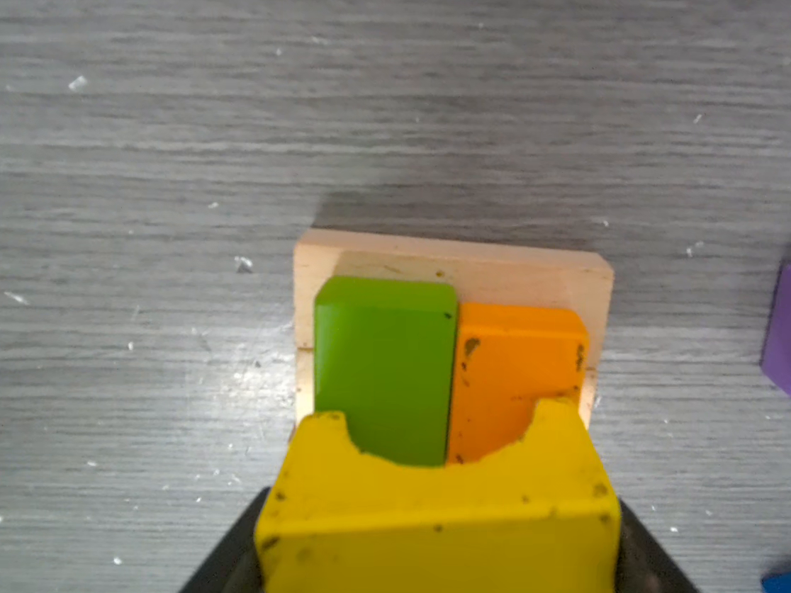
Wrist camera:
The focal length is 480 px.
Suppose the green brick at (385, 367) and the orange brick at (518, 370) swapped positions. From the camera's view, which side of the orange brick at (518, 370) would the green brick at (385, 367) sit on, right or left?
right
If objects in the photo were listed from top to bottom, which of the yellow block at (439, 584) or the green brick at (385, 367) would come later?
the yellow block
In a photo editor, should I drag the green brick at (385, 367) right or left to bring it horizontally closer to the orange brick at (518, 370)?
right
